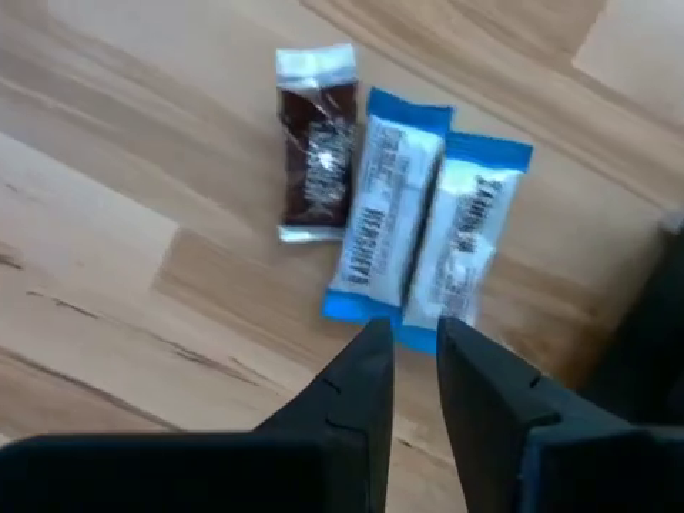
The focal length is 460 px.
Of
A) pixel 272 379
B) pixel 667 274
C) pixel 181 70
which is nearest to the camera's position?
pixel 667 274

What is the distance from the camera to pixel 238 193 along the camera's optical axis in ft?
0.66

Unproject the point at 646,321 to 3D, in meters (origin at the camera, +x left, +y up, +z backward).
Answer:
(-0.119, -0.025, -0.171)

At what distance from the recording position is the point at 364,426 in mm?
59

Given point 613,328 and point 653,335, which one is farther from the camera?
point 613,328

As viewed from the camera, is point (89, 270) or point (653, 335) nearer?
point (653, 335)

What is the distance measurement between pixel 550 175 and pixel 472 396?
0.464 feet

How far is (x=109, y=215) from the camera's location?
0.678 feet

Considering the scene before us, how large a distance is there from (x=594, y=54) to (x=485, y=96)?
4.7 cm

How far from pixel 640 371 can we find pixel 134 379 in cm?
21.9

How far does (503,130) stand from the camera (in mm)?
186

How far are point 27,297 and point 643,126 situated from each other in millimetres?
277

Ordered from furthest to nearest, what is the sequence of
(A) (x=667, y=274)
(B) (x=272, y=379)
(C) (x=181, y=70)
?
(B) (x=272, y=379)
(C) (x=181, y=70)
(A) (x=667, y=274)

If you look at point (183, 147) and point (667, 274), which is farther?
point (183, 147)

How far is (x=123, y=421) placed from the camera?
0.736ft

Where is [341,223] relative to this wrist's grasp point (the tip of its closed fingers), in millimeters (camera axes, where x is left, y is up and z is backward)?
(19, 32, -81)

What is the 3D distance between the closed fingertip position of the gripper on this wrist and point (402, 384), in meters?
0.11

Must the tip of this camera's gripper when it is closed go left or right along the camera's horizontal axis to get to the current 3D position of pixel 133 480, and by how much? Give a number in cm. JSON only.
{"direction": "left", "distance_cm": 3.5}

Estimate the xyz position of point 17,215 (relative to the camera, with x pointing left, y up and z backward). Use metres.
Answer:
(0.140, 0.018, -0.210)

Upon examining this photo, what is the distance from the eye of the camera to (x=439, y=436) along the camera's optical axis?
0.21m

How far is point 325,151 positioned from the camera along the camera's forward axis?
0.18 metres

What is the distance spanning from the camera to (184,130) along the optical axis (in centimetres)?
19.7

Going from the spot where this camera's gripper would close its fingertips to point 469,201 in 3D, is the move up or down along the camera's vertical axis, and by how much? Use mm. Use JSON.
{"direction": "up", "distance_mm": 40}

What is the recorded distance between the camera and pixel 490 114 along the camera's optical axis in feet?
0.61

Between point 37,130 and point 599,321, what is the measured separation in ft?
0.84

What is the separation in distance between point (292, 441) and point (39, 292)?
0.22 meters

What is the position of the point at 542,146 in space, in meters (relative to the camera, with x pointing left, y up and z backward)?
(-0.083, 0.046, -0.186)
